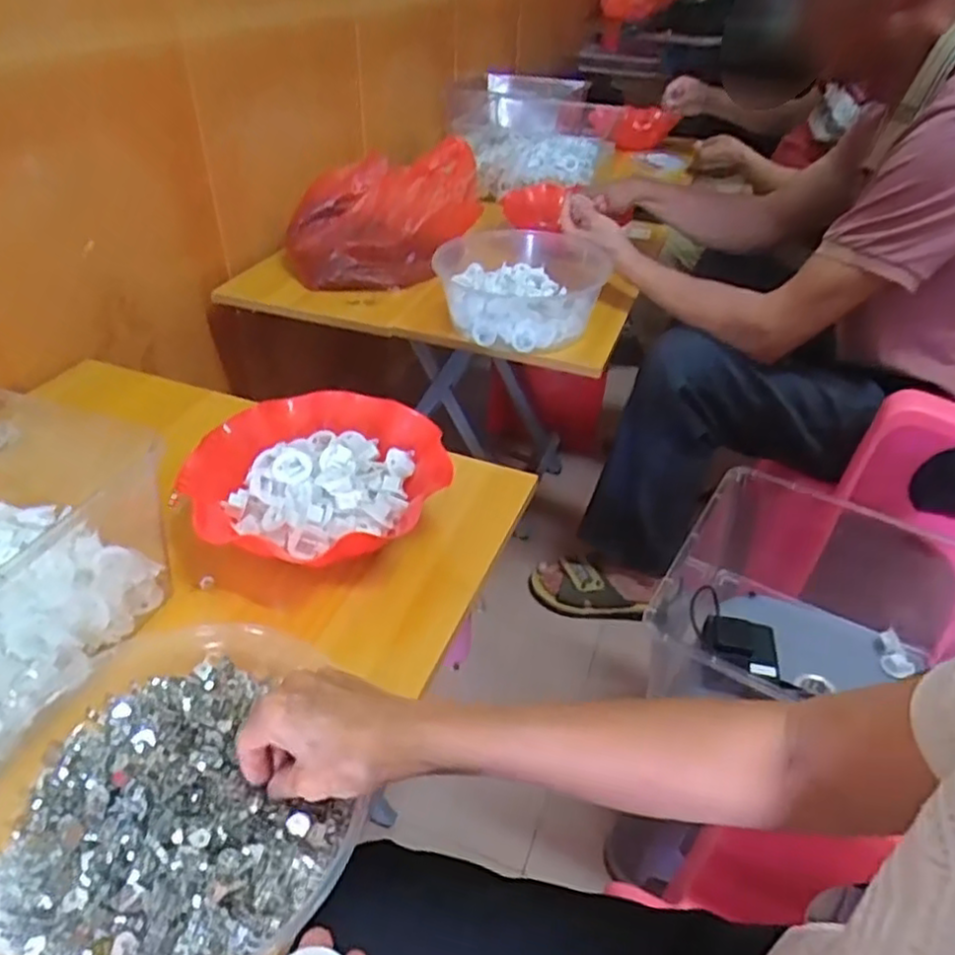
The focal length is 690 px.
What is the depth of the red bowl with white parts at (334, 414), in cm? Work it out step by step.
Edge pixels: (175, 496), (438, 431)
Physical span ~ 24.7 cm
Span in pixels = sqrt((438 - 175)**2 + (496 - 431)**2) = 271 px
Distance = focal length * physical span / span in pixels = 690 * 24.7 / 271 = 62.9 cm
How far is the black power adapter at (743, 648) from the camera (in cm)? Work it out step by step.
Edge pixels: (698, 636), (778, 665)
Physical span ~ 9.1 cm
Span in pixels = sqrt((778 - 698)**2 + (665 - 636)**2) = 85 px
Distance = focal length * physical span / span in pixels = 690 * 9.1 / 85 = 73.9 cm
